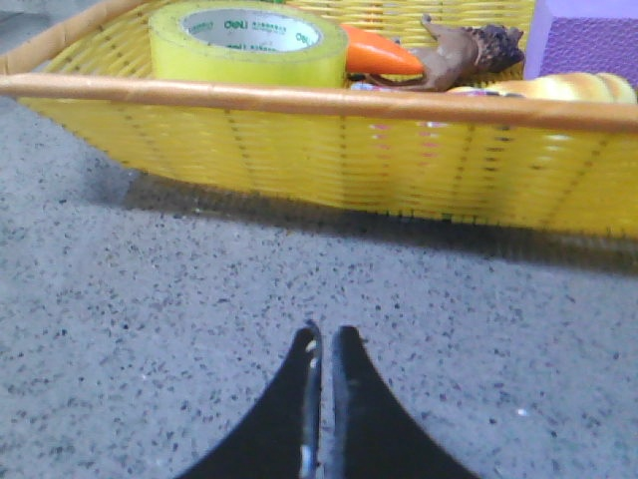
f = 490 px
Does a push to the left in the image carry the orange carrot away from or toward the tape?
Answer: toward
Putting the orange carrot and the tape in a lunchbox without changing their sideways order in the image, on which side does the orange carrot end up: right or left?
Answer: right
If an object at the centre and the purple box at (576,35) were listed from left to right, would the purple box at (576,35) be listed before or after the centre object?
Answer: after
In the camera image, does the brown toy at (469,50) fail to be on the gripper's left?
Answer: yes
Suppose the planner flips the frame vertically. Which side, right or left, holds the purple box at (576,35)?
Answer: right
I want a half-size crop that excludes the brown toy. Which half do I discard, left or right?
Answer: right
